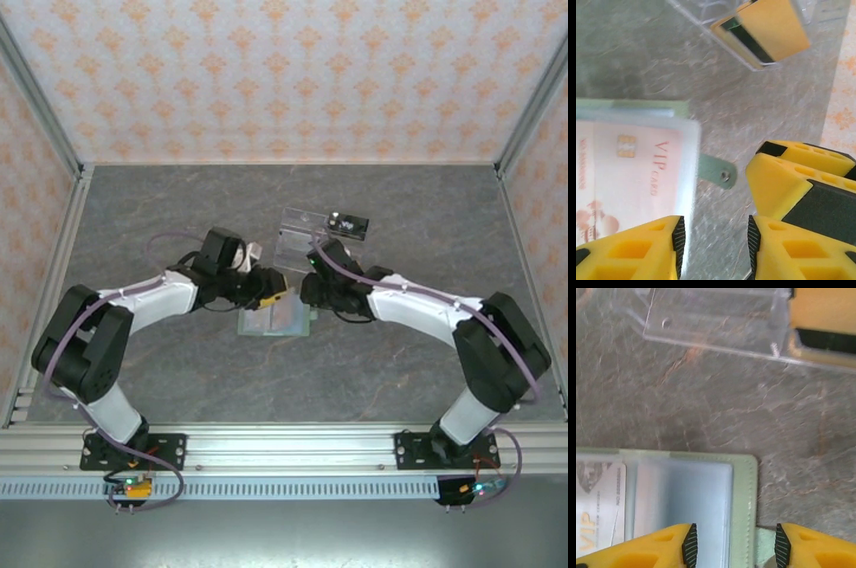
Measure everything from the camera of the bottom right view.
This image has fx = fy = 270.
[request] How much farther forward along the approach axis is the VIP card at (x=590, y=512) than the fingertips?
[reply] approximately 7.2 centimetres
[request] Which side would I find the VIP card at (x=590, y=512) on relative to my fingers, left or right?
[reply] left
